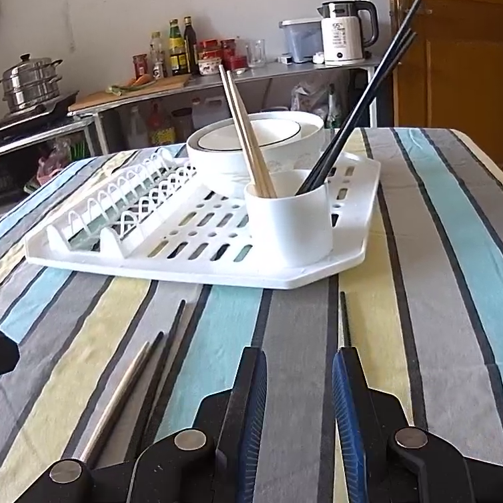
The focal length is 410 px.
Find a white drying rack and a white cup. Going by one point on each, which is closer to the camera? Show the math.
White drying rack: at (152, 223), depth ~ 42.0 cm
White cup: at (289, 227), depth ~ 31.3 cm
Depths: 31.3 < 42.0
Answer: white cup
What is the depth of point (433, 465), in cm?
6.9
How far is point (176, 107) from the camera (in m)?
1.632
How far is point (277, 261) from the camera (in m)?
0.332
